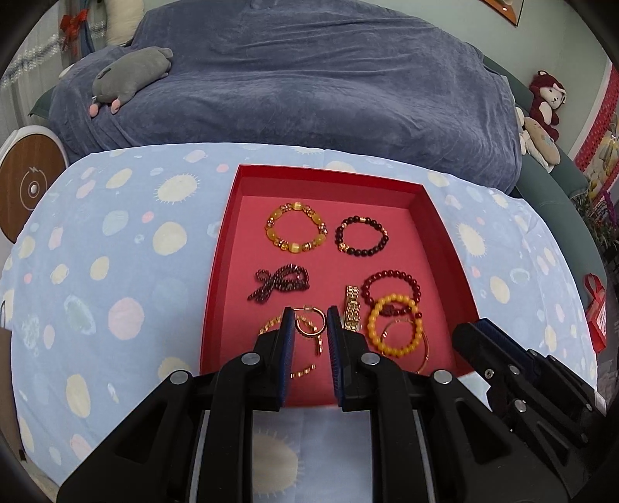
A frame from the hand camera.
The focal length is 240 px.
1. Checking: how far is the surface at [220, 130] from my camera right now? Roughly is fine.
About 27 inches.
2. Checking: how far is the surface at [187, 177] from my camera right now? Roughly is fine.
About 12 inches.
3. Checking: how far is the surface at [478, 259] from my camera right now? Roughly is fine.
About 12 inches.
